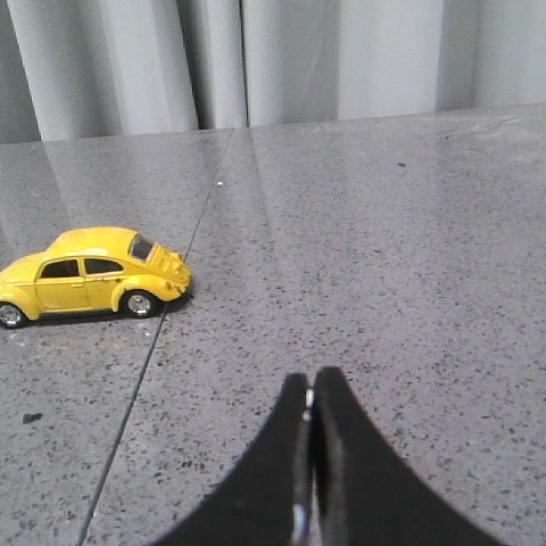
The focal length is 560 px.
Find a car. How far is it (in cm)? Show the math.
Position in the image: (106, 267)
Edge pixels: (81, 229), (88, 311)
Size in the image = √((88 - 81)² + (311 - 229)²) = 82 px
True size ≈ 4.6 cm
Depth = focal length · true size / size in the image = 560 · 4.6 / 82 = 31.4 cm
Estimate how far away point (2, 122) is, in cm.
70.0
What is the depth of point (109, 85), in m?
0.682
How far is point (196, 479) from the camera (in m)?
0.202
